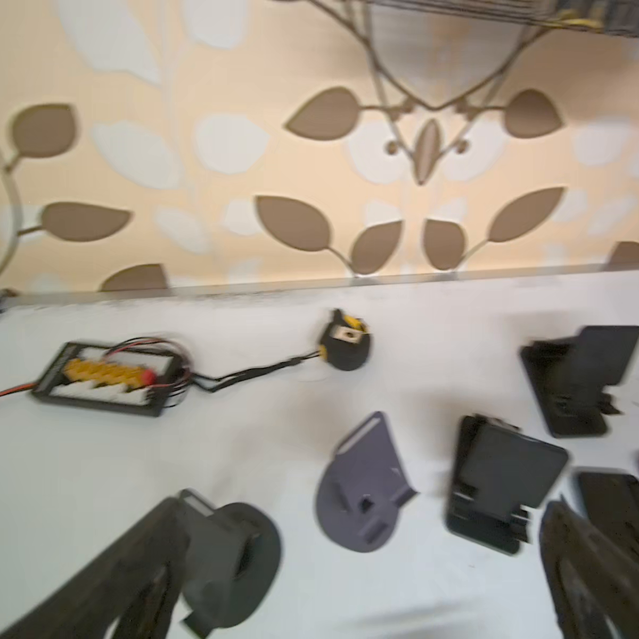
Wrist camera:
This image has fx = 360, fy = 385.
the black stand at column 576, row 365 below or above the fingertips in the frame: above
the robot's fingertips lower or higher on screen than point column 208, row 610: higher
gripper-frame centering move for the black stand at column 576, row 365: right 221 millimeters and down 115 millimeters
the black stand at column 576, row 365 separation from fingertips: 347 millimeters
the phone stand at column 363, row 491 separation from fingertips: 205 millimeters
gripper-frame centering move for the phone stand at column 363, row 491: right 2 millimeters and down 155 millimeters
